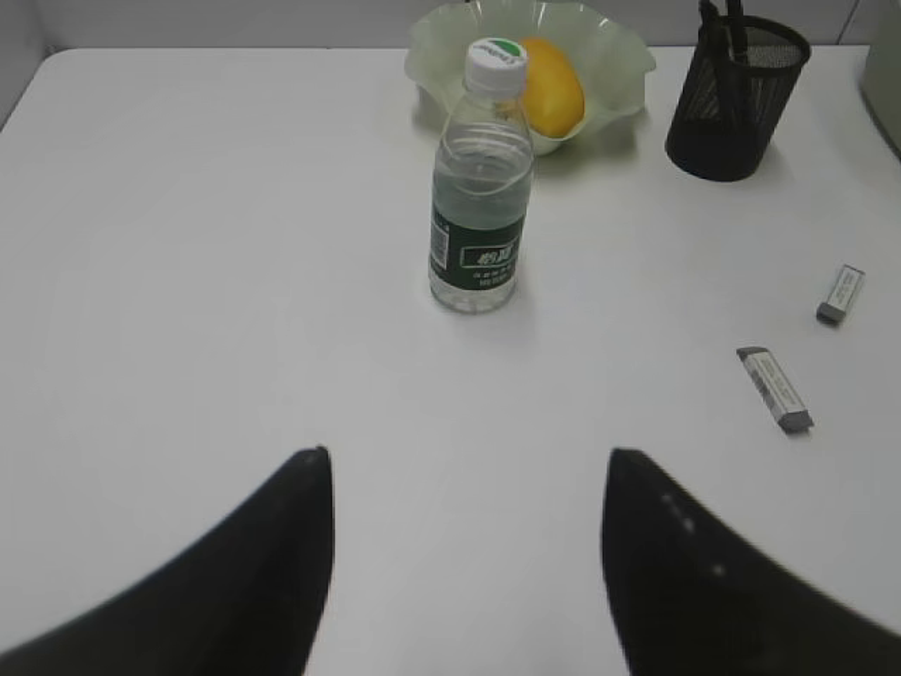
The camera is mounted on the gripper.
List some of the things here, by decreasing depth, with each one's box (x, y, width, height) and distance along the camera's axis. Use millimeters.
1. pale green bowl: [405, 0, 251, 155]; 613 mm
2. yellow mango: [519, 37, 65, 101]; 552 mm
3. black mesh pen holder: [666, 17, 145, 165]; 522 mm
4. clear plastic water bottle: [429, 38, 105, 275]; 379 mm

